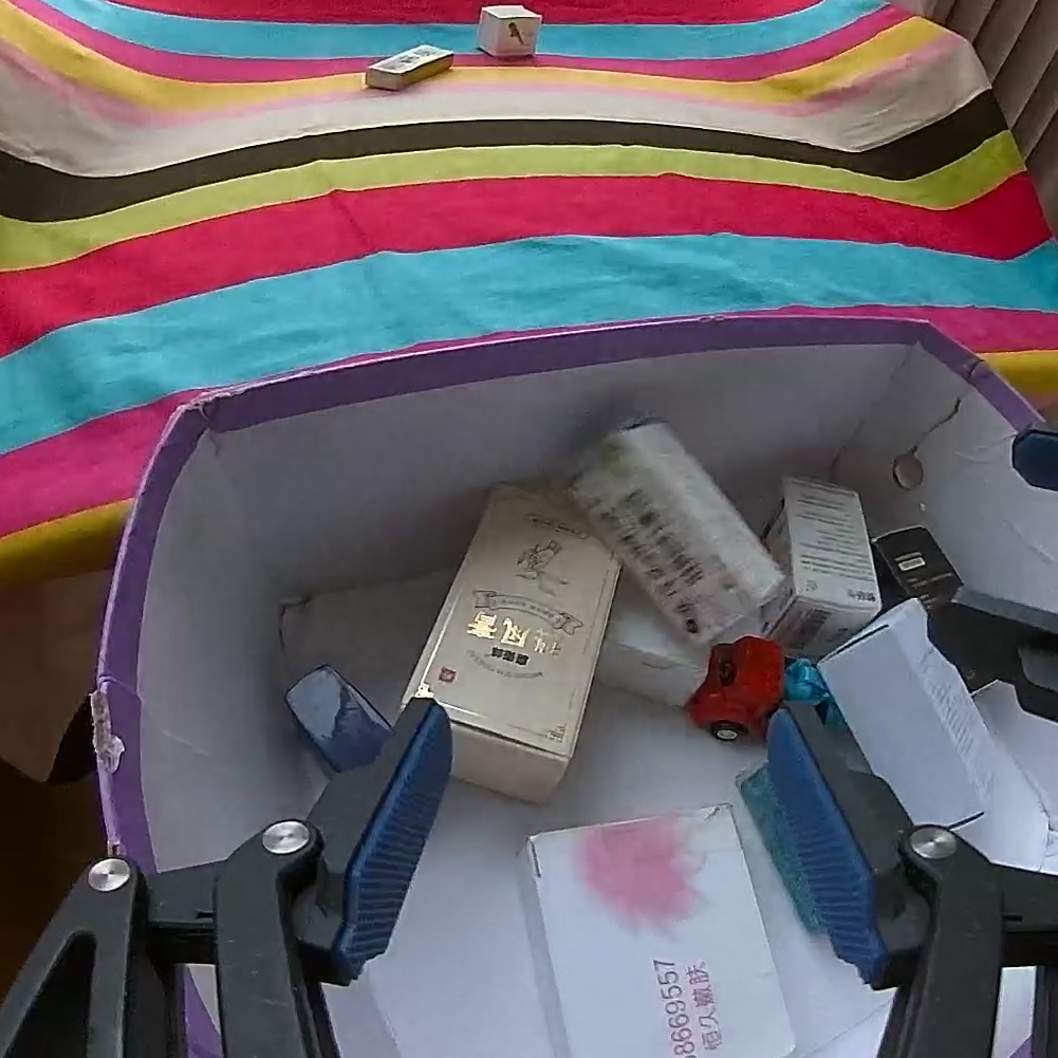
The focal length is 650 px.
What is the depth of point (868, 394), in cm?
28.4
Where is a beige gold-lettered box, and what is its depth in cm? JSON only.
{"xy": [522, 643], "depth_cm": 18.8}
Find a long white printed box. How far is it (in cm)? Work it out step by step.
Pixel: (671, 537)
Edges: (631, 577), (727, 497)
Apparent size = √((727 - 631)² + (577 - 497)²) = 125 px
Physical size ≈ 4.3 cm
Depth = focal length × physical size / apparent size = 650 × 4.3 / 125 = 22.4 cm
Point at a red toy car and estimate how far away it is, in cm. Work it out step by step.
Pixel: (734, 686)
Edges: (718, 736), (763, 639)
Apparent size = √((763 - 718)² + (736 - 639)²) = 107 px
Physical size ≈ 4.1 cm
Depth = focal length × physical size / apparent size = 650 × 4.1 / 107 = 24.9 cm
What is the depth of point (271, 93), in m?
0.314
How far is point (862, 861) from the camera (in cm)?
7.0
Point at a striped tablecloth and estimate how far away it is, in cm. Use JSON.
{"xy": [460, 254], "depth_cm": 25.3}
